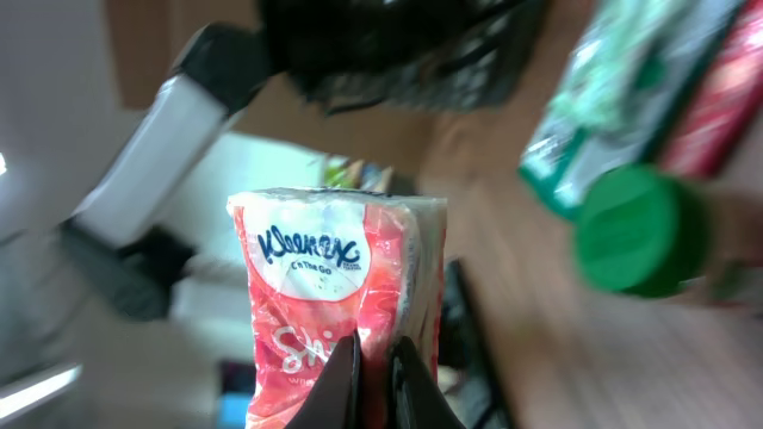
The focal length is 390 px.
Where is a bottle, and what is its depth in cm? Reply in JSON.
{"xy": [669, 231], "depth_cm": 16.6}
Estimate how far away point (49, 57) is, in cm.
226.5
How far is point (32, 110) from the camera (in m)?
2.35
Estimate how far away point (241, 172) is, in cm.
259.7
